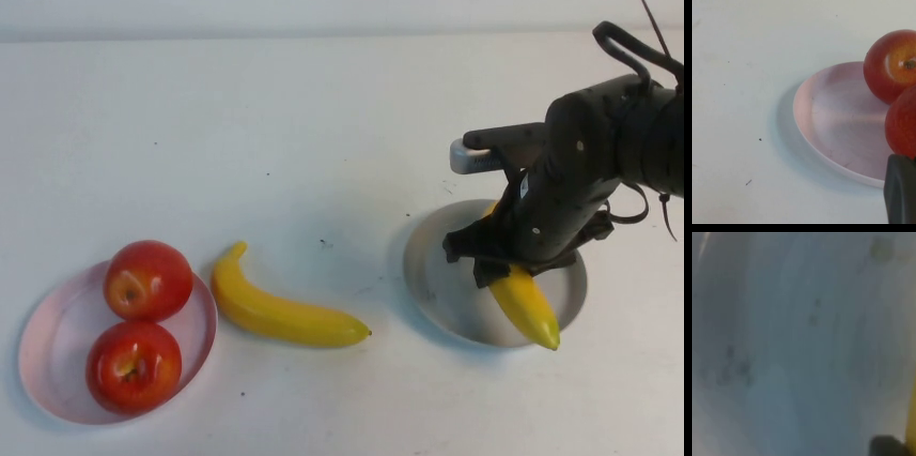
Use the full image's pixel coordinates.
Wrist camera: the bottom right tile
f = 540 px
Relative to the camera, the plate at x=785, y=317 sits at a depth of 0.170 m.
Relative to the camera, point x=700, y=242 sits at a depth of 0.167 m.
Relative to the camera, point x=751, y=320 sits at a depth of 0.170 m.
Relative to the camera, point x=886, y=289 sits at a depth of 0.169 m.
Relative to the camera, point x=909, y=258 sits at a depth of 0.168 m.
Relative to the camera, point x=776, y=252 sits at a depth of 0.167 m.
